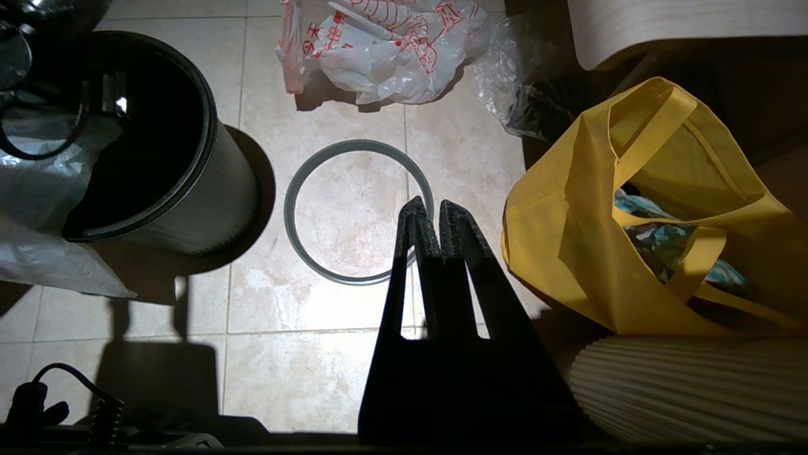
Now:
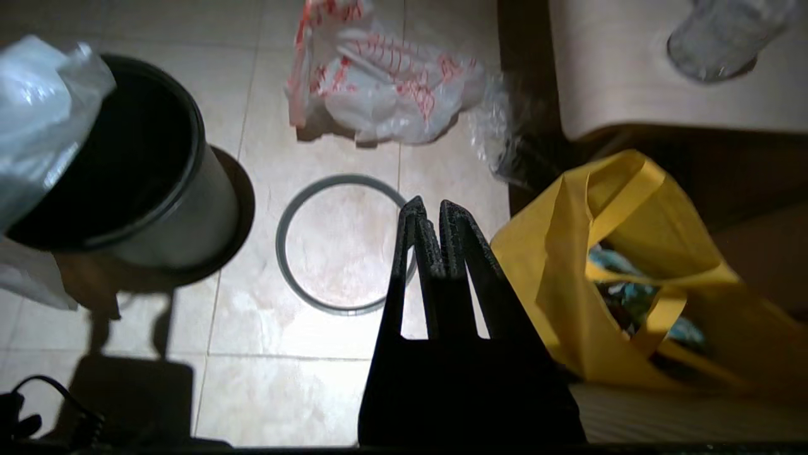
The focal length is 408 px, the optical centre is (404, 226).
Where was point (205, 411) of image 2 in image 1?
[230, 389]
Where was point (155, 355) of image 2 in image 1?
[177, 338]
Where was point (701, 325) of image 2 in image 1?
[739, 266]
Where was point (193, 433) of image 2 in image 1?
[221, 412]
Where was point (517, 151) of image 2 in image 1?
[529, 100]
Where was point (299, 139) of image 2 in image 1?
[299, 107]
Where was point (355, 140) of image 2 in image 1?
[356, 103]
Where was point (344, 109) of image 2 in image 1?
[341, 69]
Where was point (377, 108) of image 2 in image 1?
[376, 65]
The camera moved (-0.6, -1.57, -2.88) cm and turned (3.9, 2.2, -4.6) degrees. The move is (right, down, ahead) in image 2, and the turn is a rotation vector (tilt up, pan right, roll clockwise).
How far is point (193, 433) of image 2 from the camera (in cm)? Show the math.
Same point in image 1: (221, 412)
Lens distortion: small
Corrected for the turn = (221, 412) rotated by (-3.9, -2.2, 4.6) degrees = (179, 434)
Disparity in x = 179 - 193 = -14 px
Pixels from centre = 179 - 404 = -225 px
Depth = (focal length * move right - pixels from centre * move ahead) / disparity = (408 * (-0.6) - (-225) * (-2.88)) / (-14) = (-244.8 - 648) / (-14) = -892.8 / (-14) = 63.8 cm
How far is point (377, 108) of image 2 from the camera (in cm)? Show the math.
Same point in image 1: (376, 65)
Lens distortion: small
Corrected for the turn = (376, 65) rotated by (-3.9, -2.2, 4.6) degrees = (373, 94)
Disparity in y = 94 - 108 = -14 px
Pixels from centre = 94 - 226 = -132 px
Depth = (focal length * move down - pixels from centre * move ahead) / disparity = (408 * (-1.57) - (-132) * (-2.88)) / (-14) = (-640.56 - 380.16) / (-14) = -1020.72 / (-14) = 72.9 cm
